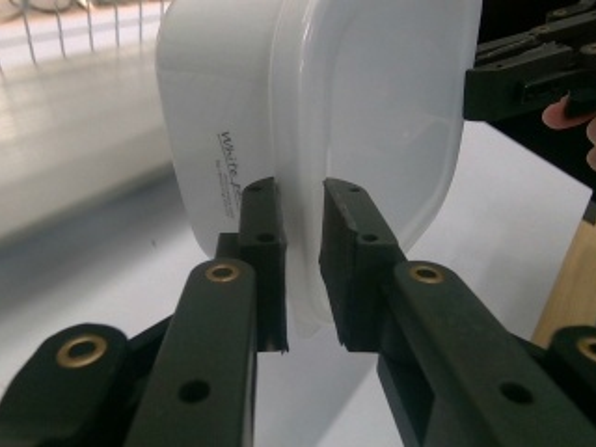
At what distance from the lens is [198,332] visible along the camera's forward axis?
0.199 feet

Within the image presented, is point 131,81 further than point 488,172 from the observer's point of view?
No

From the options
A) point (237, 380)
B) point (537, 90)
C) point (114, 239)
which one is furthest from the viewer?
point (114, 239)

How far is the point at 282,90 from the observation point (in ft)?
0.360

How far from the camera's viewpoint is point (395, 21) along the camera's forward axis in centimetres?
14.7

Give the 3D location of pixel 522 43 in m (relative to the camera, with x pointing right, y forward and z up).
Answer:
(0.101, 0.189, 0.082)

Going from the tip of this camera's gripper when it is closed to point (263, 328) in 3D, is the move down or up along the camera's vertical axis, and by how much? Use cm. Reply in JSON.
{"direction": "down", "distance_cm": 2.0}

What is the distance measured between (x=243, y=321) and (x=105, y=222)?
0.220 meters

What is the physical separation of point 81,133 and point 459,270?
298 millimetres

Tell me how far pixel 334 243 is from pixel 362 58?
75 millimetres

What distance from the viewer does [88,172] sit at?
25.5 cm

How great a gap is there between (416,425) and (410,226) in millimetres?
140

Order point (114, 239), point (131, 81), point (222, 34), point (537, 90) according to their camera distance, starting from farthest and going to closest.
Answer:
point (131, 81), point (114, 239), point (537, 90), point (222, 34)

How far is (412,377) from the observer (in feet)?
0.244

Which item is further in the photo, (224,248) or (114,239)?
(114,239)

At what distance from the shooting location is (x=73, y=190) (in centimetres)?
24.3

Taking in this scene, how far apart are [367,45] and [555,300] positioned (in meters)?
0.293

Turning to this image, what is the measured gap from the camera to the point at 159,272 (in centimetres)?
24.0

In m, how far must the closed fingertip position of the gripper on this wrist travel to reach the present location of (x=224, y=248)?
0.030

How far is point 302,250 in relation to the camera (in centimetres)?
12.6

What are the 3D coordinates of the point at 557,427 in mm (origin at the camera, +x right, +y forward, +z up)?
(29, 47, -23)

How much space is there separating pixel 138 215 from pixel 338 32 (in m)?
0.195

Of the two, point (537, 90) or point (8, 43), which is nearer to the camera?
point (537, 90)

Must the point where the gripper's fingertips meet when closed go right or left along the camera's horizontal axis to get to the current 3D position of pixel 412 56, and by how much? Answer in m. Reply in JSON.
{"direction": "right", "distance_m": 0.042}

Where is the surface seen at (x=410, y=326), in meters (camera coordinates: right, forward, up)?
(0.019, 0.068, -0.017)

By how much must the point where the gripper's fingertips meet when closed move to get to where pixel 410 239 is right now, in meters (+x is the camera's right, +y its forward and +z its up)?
(0.052, 0.090, -0.006)

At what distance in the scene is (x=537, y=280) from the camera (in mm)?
338
